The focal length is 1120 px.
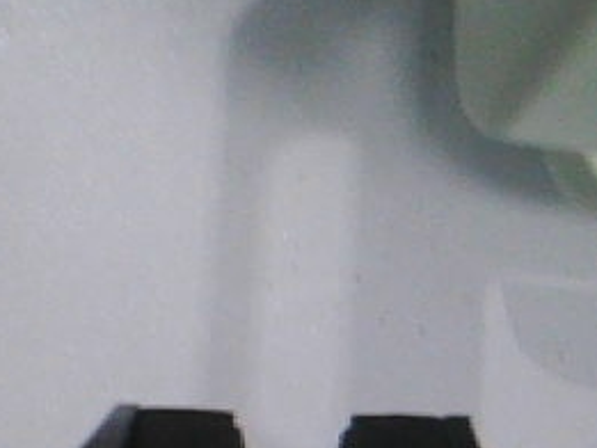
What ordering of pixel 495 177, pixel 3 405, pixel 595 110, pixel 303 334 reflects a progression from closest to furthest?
1. pixel 595 110
2. pixel 3 405
3. pixel 303 334
4. pixel 495 177

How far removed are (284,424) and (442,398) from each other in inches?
1.89

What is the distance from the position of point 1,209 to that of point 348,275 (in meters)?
0.101

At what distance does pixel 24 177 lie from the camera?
1.034 feet

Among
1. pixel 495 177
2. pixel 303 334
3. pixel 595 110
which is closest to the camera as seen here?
pixel 595 110

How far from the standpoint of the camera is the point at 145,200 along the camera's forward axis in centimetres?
32.1

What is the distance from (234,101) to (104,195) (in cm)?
4.8

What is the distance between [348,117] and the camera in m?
0.340

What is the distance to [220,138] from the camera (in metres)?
0.330

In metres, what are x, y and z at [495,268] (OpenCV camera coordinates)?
(0.060, 0.014, 0.340)

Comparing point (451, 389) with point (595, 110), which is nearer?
point (595, 110)

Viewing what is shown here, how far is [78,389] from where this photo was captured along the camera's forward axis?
0.307 metres

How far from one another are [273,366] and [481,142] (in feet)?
0.314

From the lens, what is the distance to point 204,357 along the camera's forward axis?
0.316 metres

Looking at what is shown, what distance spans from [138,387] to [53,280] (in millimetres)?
38

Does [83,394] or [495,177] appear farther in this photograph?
[495,177]

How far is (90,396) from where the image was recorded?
1.008 feet

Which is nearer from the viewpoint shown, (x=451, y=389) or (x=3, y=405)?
(x=3, y=405)

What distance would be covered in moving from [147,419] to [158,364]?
0.203 metres

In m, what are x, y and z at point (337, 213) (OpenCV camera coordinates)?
(0.012, -0.003, 0.333)

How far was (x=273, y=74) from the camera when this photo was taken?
13.28 inches

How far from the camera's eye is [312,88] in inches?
13.35

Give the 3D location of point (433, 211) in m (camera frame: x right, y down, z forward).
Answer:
(0.041, -0.004, 0.340)
